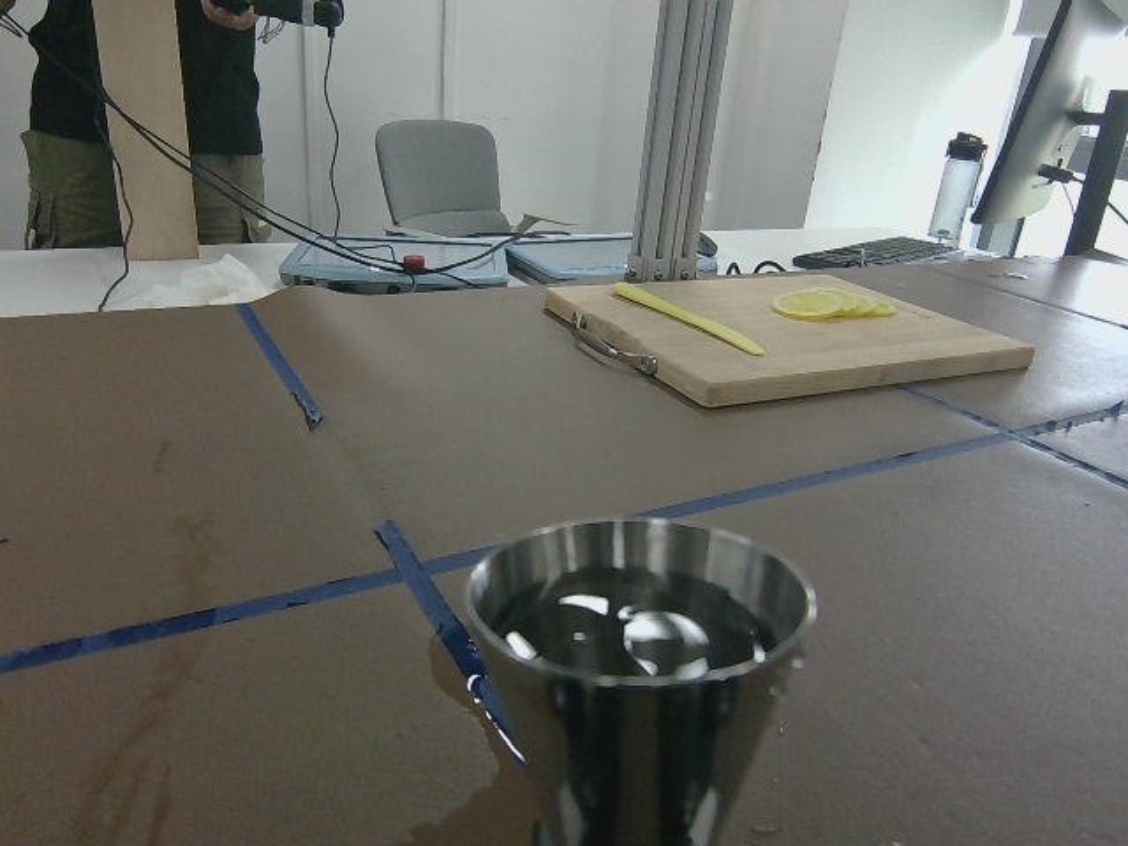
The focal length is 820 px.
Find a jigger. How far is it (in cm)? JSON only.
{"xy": [637, 638], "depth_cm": 20.4}
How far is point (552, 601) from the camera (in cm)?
20.7
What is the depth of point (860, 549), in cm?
38.1
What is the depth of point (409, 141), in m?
2.148
